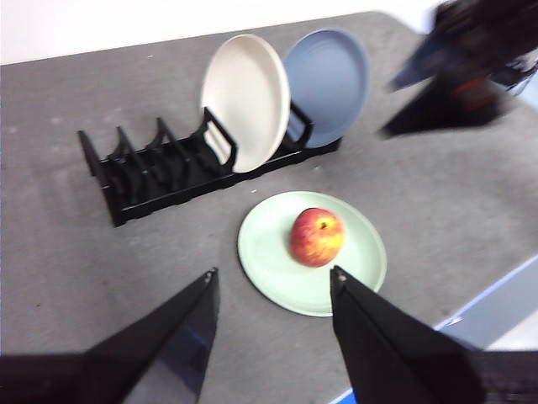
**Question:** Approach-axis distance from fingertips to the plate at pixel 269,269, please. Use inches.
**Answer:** 13.0 in

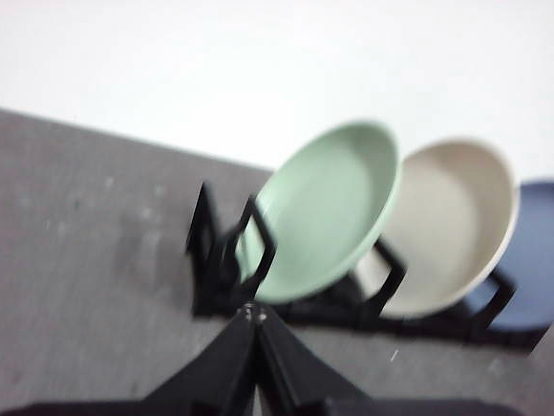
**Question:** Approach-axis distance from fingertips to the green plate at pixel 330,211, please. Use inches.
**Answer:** 11.5 in

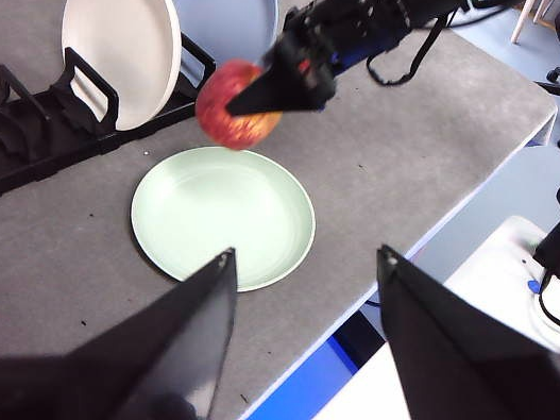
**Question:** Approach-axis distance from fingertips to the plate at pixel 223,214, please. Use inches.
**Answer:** 15.1 in

